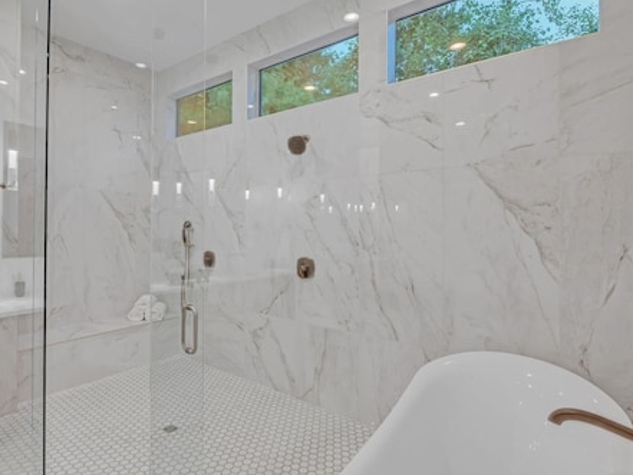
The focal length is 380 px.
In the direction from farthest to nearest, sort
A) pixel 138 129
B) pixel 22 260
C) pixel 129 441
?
pixel 138 129 > pixel 129 441 > pixel 22 260

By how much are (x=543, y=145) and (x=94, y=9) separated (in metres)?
2.53

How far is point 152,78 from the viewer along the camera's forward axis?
2.04 meters

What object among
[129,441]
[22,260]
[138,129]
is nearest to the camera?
[22,260]

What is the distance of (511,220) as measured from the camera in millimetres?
2071

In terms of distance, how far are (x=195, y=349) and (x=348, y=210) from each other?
133 cm

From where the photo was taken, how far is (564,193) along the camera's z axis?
1.95 m

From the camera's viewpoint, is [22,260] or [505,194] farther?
[505,194]

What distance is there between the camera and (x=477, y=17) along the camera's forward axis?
232cm

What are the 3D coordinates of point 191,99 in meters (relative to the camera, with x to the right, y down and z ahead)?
(-0.79, -0.86, 2.31)

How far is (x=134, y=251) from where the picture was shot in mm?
2930

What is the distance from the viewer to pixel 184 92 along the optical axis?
2.26 meters

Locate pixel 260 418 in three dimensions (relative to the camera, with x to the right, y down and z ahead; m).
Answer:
(-0.39, 1.22, 2.51)

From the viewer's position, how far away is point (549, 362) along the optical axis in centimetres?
199

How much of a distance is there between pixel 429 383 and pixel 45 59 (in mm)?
2204

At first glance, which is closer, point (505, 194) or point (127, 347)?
point (505, 194)

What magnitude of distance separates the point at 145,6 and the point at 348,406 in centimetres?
269

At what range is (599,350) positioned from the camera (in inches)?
74.2

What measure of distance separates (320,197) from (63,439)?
2.20m

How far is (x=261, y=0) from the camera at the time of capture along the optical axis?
8.90ft

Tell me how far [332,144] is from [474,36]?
3.25 feet

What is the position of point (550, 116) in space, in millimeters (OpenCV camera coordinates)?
(1085, -568, 1984)
